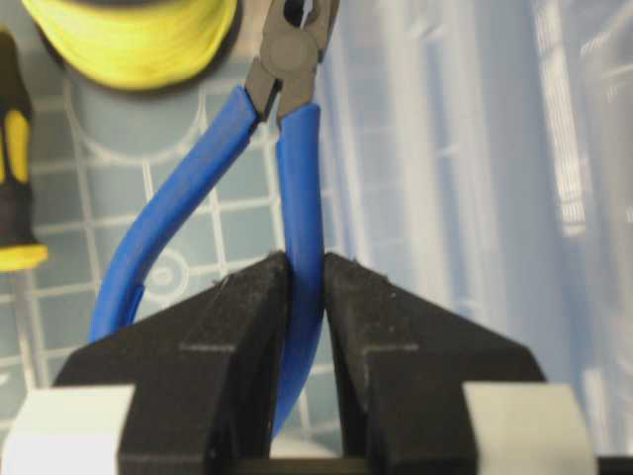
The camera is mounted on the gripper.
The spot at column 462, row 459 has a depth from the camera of 7.8 cm.
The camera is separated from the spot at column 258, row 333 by 11.3 cm.
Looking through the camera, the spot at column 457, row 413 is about 7.8 cm away.
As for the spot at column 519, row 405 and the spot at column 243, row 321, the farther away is the spot at column 243, row 321.
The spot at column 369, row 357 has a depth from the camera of 8.9 cm.
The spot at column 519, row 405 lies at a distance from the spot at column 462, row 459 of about 1.0 cm.
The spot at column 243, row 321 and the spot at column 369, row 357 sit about 2.4 cm from each other.
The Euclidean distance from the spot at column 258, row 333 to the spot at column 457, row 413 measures 4.5 cm.
